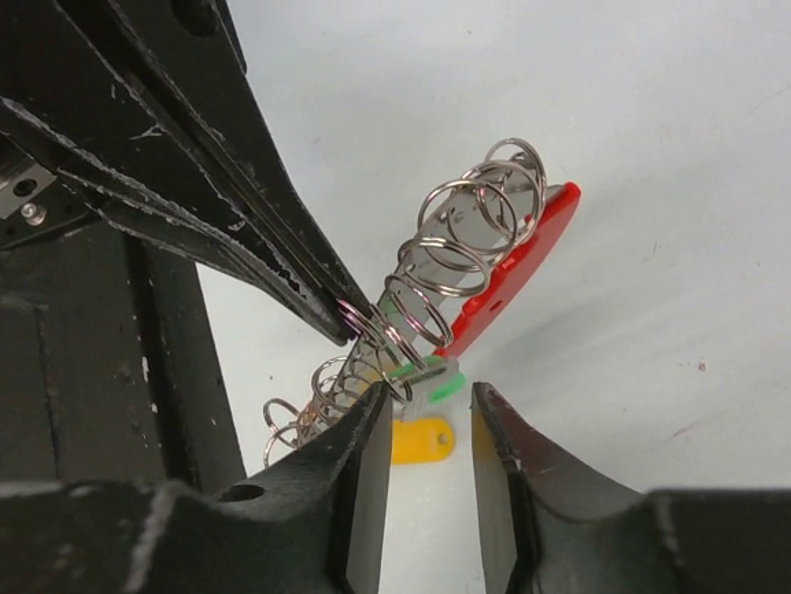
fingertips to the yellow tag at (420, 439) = 13.7 cm
